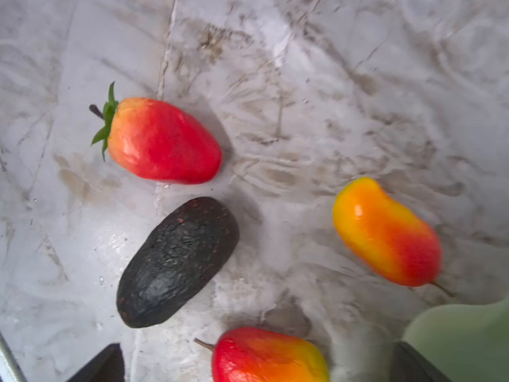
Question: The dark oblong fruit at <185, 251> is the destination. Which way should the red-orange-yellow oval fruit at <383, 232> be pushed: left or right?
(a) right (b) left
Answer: b

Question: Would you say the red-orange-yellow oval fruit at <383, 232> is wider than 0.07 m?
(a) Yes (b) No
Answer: b

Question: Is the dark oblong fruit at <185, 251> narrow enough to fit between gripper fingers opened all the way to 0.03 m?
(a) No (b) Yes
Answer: a

